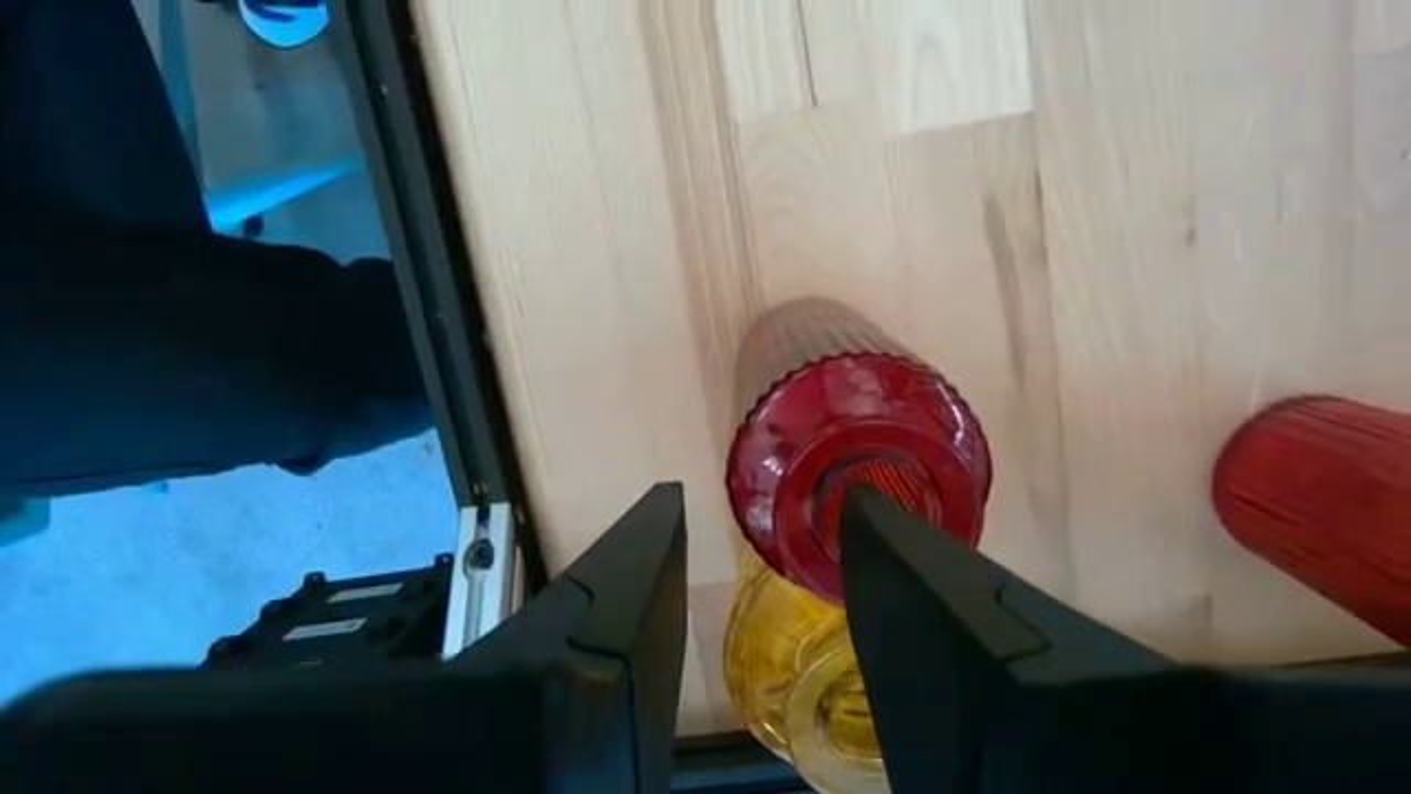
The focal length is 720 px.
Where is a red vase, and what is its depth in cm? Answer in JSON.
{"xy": [854, 417], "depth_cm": 12.3}
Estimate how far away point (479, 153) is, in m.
0.238
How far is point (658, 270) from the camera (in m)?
0.243
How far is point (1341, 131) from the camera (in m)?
0.217
